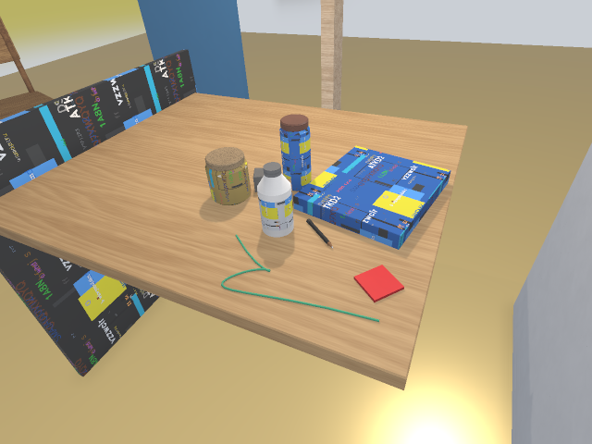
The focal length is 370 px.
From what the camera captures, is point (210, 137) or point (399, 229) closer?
point (399, 229)

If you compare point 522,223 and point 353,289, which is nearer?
point 353,289

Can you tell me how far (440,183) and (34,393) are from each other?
4.269 feet

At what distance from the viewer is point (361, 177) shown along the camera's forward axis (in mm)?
760

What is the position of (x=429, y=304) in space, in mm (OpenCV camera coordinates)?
(477, 295, 1316)

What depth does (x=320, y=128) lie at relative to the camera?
1037 mm

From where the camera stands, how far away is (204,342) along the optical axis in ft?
4.064

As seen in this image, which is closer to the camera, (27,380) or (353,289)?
(353,289)

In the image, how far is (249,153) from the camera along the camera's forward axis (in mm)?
939

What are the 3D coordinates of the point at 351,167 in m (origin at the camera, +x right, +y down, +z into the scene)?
(0.120, -0.116, 0.791)

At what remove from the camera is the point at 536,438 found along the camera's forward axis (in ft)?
2.633

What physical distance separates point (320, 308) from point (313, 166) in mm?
415

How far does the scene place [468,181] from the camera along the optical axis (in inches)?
75.96

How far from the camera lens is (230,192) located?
0.734 metres

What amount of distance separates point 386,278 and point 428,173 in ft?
0.972

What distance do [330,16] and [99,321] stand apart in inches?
74.91

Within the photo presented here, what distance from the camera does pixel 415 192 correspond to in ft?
2.314
